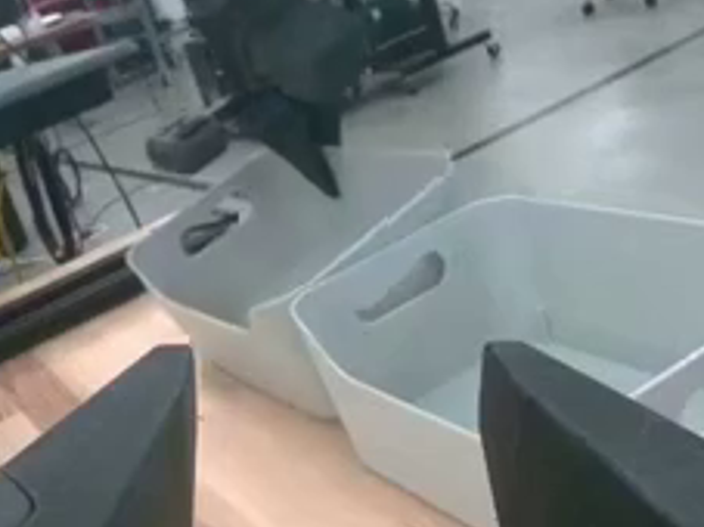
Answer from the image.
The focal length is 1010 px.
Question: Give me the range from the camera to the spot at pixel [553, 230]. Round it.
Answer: 50cm

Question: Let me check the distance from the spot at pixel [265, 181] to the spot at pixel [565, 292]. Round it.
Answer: 24cm

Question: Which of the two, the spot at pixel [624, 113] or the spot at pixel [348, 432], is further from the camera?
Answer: The spot at pixel [624, 113]

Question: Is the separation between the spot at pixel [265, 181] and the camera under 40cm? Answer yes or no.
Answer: No

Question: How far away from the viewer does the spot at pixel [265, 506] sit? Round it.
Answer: 47cm

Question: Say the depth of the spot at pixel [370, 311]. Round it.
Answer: 53cm

